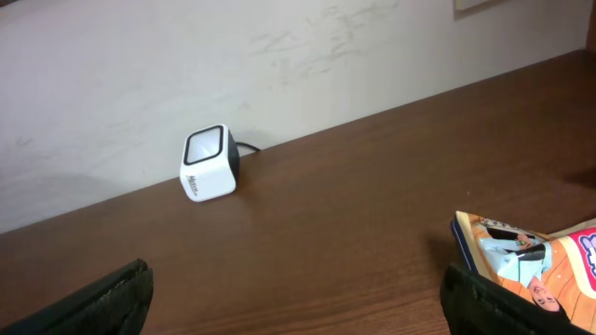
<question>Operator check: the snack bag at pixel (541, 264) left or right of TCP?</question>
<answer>Going by the photo, right.</answer>
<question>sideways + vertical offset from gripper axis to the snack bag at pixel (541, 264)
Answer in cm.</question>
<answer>Move the gripper 16.1 cm to the right and 6.9 cm down.</answer>
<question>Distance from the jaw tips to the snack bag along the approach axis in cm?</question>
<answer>Something like 8.2 cm.</answer>
